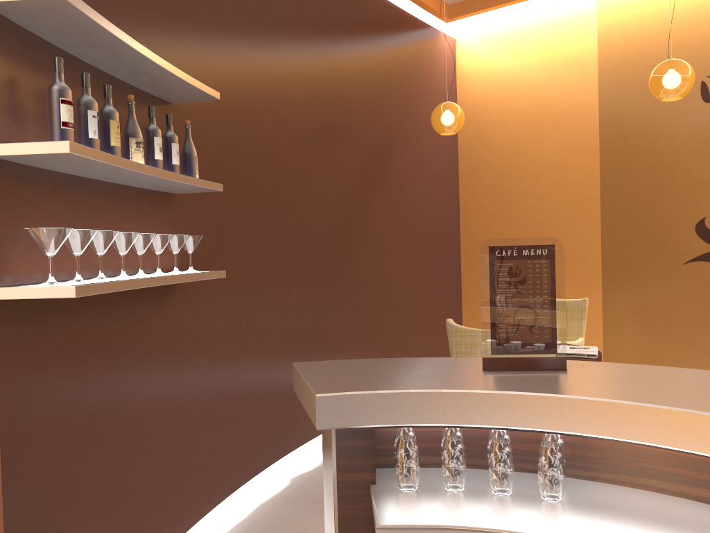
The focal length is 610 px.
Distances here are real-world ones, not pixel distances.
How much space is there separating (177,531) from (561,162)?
4915mm

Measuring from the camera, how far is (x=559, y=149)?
618 cm

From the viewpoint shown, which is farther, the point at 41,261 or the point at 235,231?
the point at 235,231

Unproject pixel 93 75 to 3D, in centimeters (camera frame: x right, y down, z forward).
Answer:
(-103, -75, 241)

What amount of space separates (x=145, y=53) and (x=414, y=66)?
4215mm

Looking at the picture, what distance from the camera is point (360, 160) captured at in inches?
208

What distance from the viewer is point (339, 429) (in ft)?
5.75

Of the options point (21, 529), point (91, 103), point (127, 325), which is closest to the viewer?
point (21, 529)

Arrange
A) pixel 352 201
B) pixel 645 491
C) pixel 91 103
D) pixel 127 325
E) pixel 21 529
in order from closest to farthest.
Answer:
pixel 645 491
pixel 21 529
pixel 91 103
pixel 127 325
pixel 352 201

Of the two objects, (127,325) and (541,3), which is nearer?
(127,325)

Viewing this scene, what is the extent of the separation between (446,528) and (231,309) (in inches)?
92.9

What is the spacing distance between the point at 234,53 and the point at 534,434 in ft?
9.43

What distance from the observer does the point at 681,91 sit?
428cm

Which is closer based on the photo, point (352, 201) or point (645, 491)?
point (645, 491)

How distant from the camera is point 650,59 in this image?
5648 millimetres

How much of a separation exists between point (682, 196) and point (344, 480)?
496 cm

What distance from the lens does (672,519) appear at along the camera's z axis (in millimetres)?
1483

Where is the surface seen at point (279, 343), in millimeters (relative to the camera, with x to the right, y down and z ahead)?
(-508, 518, 4156)

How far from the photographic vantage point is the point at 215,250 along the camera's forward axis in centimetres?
344

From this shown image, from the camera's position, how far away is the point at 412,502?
64.1 inches

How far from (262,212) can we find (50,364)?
2.05 metres

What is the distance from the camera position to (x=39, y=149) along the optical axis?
1788 millimetres

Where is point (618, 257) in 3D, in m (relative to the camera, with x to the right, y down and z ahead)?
(2.52, -0.09, 5.88)
